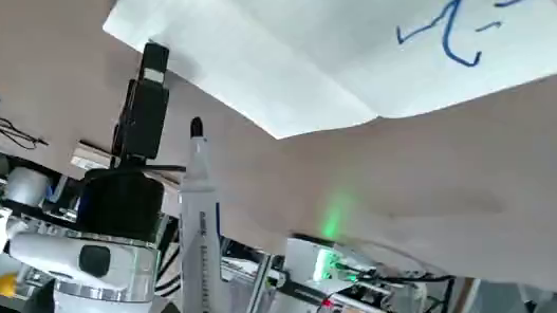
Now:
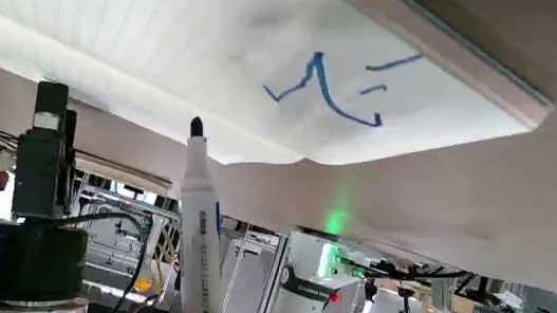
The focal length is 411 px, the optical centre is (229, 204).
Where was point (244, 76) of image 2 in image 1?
[381, 19]
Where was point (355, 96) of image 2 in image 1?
[469, 34]
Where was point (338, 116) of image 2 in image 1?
[444, 57]
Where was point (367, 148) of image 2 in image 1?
[449, 94]
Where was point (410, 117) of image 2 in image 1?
[505, 54]
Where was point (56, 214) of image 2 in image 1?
[148, 159]
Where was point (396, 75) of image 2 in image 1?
[514, 11]
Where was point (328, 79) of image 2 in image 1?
[456, 18]
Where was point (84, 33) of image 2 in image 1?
out of view
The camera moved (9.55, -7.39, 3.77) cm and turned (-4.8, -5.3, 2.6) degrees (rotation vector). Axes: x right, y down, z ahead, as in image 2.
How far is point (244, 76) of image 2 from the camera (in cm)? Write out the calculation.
In image 1: (381, 19)
Lens distortion: small
With the camera's turn undone = (381, 19) rotated by (4.8, 5.3, -2.6) degrees = (424, -41)
Parallax in x = 424 - 244 = 180 px
Pixels from centre = 424 - 229 = 195 px
Depth = (focal length · move right - pixels from centre · move ahead) / parallax = (411 · 9.55 - 195 · 3.77) / 180 = (3925.05 - 735.15) / 180 = 3189.9 / 180 = 17.7 cm
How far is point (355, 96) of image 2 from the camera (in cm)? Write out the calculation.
In image 1: (469, 34)
Lens distortion: small
With the camera's turn undone = (469, 34) rotated by (4.8, 5.3, -2.6) degrees = (525, -33)
Parallax in x = 525 - 355 = 170 px
Pixels from centre = 525 - 229 = 296 px
Depth = (focal length · move right - pixels from centre · move ahead) / parallax = (411 · 9.55 - 296 · 3.77) / 170 = (3925.05 - 1115.92) / 170 = 2809.13 / 170 = 16.5 cm
